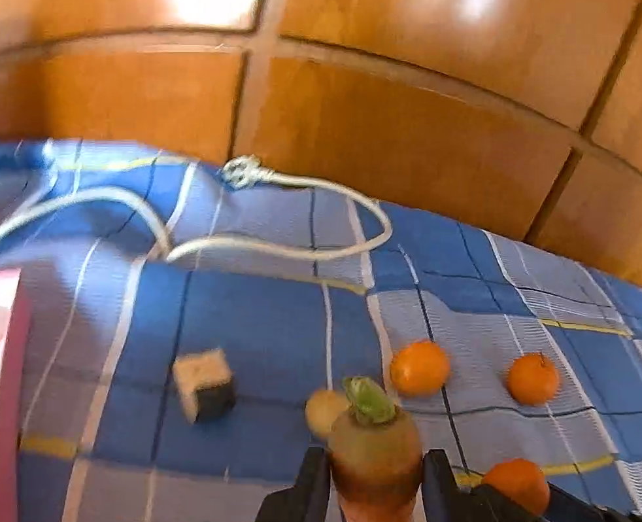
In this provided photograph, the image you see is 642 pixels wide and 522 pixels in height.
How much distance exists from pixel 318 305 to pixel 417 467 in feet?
0.587

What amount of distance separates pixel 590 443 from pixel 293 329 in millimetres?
233

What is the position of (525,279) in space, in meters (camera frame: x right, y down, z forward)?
(0.220, 0.013, 0.398)

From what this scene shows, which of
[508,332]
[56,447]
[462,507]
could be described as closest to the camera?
[462,507]

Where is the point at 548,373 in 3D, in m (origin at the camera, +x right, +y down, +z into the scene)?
(0.158, 0.073, 0.239)

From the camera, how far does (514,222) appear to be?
486 millimetres

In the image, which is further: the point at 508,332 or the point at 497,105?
the point at 497,105

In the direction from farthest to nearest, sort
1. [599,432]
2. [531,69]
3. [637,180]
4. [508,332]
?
1. [637,180]
2. [531,69]
3. [508,332]
4. [599,432]

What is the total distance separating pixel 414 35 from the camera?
355 millimetres

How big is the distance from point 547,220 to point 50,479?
579 millimetres

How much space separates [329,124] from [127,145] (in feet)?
0.700

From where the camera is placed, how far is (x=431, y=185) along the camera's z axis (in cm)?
45.2

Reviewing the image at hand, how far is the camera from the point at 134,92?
1.182 ft

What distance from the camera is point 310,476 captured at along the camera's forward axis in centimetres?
9.5

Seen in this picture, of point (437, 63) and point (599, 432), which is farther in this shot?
point (437, 63)

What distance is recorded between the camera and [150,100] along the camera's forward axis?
1.209 ft

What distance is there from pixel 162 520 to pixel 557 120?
0.527 metres

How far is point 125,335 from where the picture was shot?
0.224m

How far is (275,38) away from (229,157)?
13.6 centimetres

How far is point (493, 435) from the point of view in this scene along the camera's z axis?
0.720 feet

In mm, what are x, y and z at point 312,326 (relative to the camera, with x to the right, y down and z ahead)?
(-5, 43, 261)

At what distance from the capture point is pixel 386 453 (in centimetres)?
10.0

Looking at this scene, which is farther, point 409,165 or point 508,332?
point 409,165
